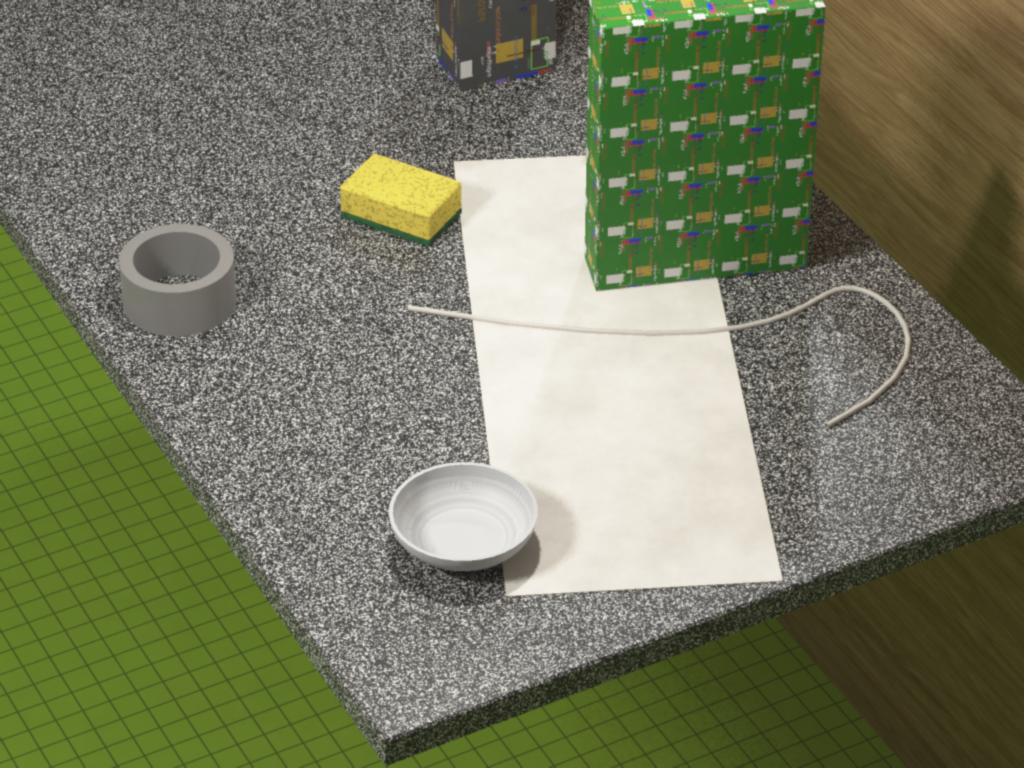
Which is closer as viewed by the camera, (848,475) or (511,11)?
(848,475)

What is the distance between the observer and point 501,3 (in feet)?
10.345

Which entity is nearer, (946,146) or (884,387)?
(884,387)

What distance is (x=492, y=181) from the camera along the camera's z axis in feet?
10.115

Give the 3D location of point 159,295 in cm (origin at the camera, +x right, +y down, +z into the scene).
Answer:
(-30.3, -7.6, 287.8)

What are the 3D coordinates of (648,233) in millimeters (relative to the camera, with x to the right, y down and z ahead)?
(119, -132, 2924)

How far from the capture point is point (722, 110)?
2856 millimetres

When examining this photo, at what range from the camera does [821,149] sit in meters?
3.421

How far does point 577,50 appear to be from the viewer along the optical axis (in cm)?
325.4

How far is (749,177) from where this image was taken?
2.906 m

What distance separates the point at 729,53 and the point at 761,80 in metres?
0.043

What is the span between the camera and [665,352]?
288.8 cm

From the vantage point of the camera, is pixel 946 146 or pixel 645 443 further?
pixel 946 146

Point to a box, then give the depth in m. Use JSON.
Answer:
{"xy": [700, 138], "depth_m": 2.870}

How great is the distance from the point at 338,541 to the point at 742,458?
34.7cm

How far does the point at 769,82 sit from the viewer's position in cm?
284.6

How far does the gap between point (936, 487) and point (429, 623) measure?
0.445m

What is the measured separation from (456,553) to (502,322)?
0.304 m
